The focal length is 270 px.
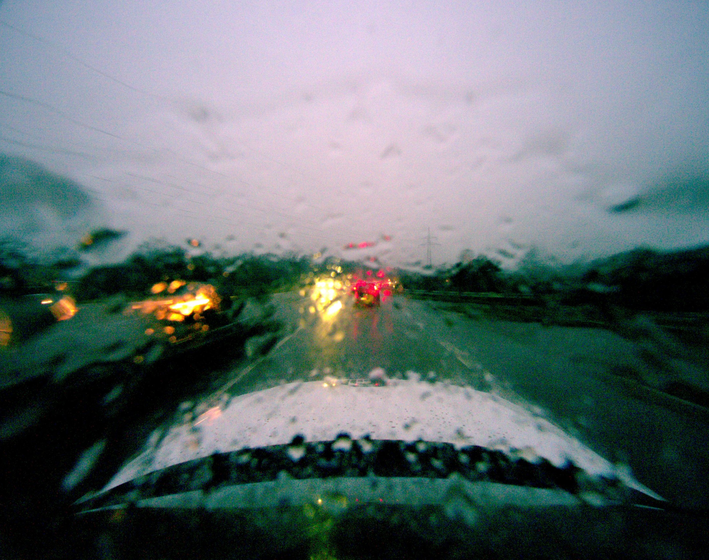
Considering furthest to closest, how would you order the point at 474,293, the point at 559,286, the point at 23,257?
1. the point at 559,286
2. the point at 474,293
3. the point at 23,257

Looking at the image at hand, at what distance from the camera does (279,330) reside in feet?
24.9

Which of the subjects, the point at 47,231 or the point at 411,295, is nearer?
the point at 47,231

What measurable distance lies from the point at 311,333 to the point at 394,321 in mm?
3196

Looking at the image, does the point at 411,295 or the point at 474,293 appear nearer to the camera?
the point at 474,293

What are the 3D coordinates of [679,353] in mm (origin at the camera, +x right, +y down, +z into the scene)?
(7126, 1645, 5907)

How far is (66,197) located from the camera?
2.73 metres

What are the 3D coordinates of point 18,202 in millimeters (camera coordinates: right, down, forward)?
(-3491, -764, 2715)

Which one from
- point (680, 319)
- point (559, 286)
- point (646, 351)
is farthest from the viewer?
point (559, 286)

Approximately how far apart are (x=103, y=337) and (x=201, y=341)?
411 cm

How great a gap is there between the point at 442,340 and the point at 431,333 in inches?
36.9

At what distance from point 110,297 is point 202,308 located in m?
41.4

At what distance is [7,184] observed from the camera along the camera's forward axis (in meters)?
2.62

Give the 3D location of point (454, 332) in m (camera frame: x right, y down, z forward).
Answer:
(2.74, 1.54, 7.66)

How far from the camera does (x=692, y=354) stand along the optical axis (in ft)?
19.0

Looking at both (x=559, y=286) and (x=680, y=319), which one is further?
(x=559, y=286)

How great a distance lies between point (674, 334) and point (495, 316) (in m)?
5.30

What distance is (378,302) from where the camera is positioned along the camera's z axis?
13746 mm

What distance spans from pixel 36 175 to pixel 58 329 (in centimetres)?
932

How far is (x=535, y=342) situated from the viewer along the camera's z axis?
6.77m

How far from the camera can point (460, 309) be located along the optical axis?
12.3 meters

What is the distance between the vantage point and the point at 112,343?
21.7ft

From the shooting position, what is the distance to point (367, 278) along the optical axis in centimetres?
1393
